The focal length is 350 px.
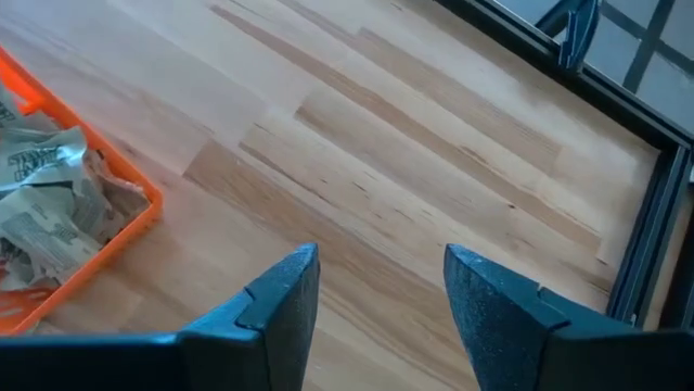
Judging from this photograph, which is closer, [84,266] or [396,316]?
[84,266]

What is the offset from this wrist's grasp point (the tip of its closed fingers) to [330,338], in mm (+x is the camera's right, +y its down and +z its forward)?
(-27, 91, 163)

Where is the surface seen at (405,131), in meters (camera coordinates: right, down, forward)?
(0.048, -0.059, 0.318)

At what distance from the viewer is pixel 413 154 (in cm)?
31.5

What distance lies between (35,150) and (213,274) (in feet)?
0.441

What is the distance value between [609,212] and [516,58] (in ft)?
0.585

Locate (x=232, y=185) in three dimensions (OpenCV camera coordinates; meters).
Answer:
(-0.095, -0.010, 0.281)

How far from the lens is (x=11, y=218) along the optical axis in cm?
20.7

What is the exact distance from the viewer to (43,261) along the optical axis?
0.214m

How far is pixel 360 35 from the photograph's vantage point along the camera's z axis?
32.9 centimetres

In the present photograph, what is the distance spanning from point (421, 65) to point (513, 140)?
11.4 cm

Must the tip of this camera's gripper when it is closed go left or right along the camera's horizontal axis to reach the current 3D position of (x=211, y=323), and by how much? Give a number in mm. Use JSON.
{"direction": "left", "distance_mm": 35}

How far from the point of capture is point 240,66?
0.989ft

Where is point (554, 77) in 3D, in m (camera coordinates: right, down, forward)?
(0.207, -0.122, 0.356)

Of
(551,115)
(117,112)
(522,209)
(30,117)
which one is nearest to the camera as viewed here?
(30,117)

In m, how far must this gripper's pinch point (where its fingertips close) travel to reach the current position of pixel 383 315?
0.191

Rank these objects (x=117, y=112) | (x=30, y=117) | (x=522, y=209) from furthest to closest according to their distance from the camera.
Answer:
(x=522, y=209) → (x=117, y=112) → (x=30, y=117)

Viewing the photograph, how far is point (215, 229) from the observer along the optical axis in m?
0.273

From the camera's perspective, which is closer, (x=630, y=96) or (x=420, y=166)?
(x=420, y=166)

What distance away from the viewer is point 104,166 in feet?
0.750

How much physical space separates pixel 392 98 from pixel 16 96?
0.875 ft

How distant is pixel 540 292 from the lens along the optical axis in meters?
0.072

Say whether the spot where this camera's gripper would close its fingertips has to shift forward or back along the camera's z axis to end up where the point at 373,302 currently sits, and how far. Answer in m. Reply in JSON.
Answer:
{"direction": "forward", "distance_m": 0.175}

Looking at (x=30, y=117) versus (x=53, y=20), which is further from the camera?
(x=53, y=20)

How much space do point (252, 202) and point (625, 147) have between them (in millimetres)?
374

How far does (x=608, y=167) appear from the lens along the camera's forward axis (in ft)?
1.154

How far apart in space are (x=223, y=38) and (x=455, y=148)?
0.227 m
